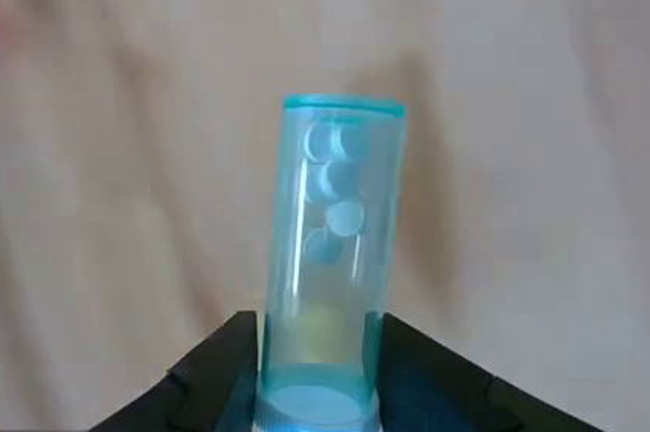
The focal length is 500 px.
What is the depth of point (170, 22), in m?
0.207
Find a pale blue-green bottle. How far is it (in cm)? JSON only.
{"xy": [342, 140], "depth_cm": 9.1}
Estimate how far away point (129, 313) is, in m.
0.232
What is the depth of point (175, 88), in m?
0.211
